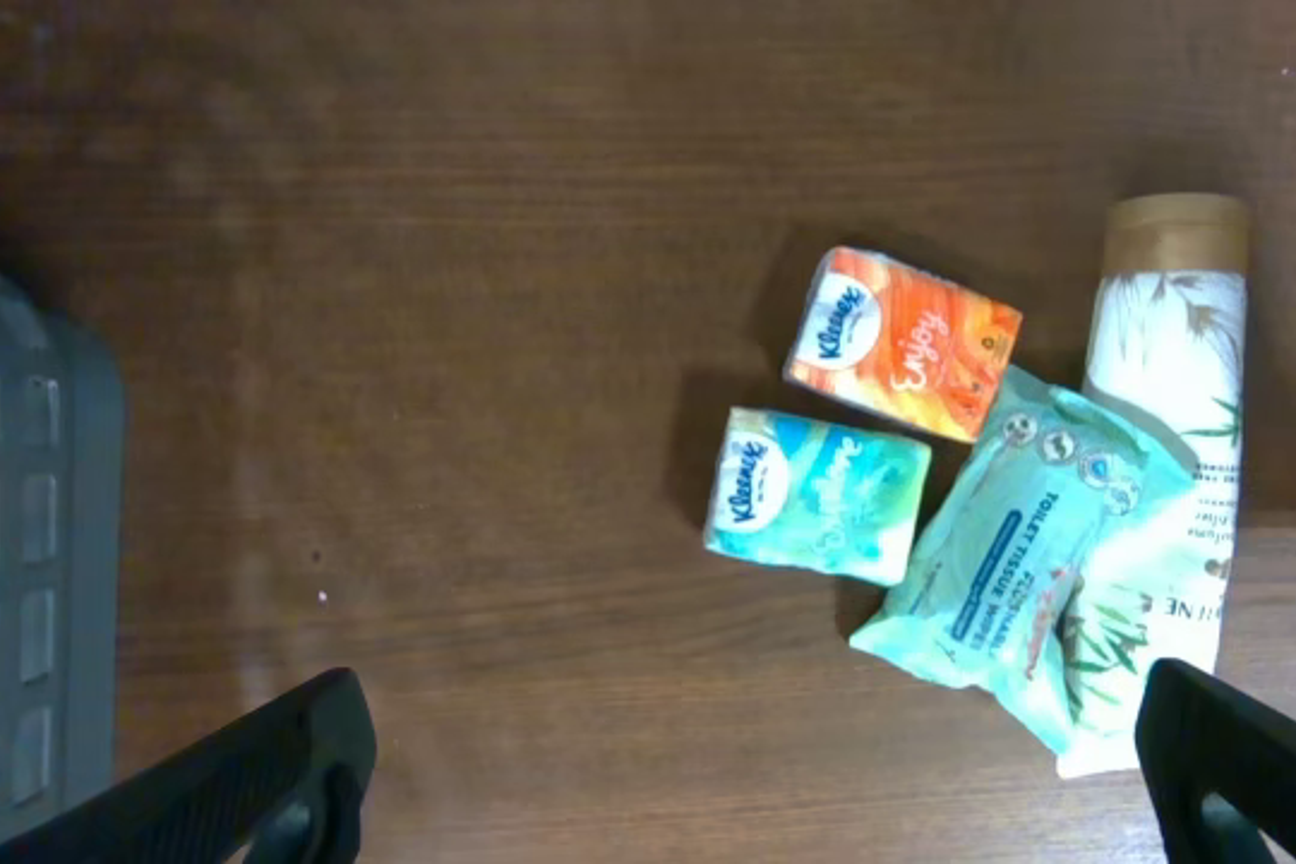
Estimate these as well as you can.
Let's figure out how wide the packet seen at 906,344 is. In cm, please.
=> 7.5
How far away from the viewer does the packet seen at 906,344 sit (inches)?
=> 11.1
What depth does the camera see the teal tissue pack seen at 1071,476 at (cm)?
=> 27.2
